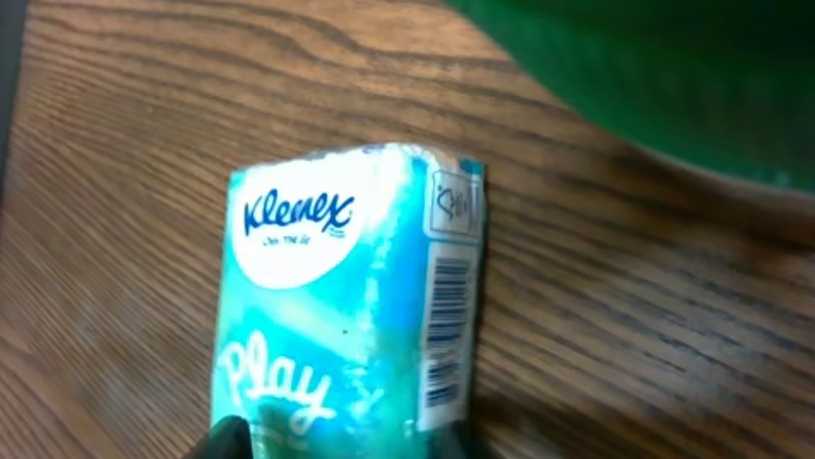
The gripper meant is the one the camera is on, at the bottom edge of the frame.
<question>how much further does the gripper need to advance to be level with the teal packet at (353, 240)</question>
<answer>About 1.3 centimetres, forward only.</answer>
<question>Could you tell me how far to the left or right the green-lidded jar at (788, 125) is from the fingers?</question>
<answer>My estimate is 5.7 centimetres to the right.</answer>
